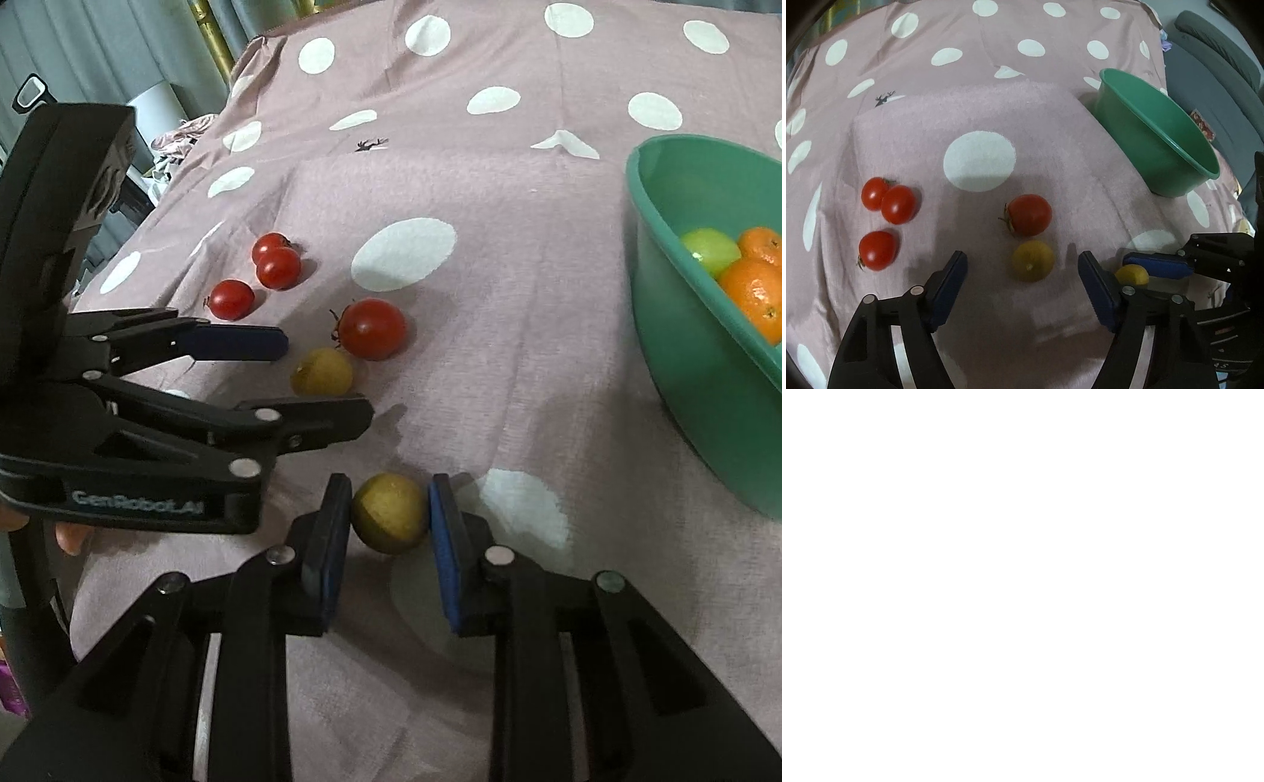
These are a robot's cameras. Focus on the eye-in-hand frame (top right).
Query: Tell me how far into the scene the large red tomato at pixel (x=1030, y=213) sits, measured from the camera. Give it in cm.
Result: 11.9
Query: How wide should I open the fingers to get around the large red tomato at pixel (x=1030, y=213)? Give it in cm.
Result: 3.3
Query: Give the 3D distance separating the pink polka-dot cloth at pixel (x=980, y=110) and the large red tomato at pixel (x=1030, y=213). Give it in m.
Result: 0.135
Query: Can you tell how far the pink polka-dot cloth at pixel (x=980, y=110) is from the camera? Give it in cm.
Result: 18.0
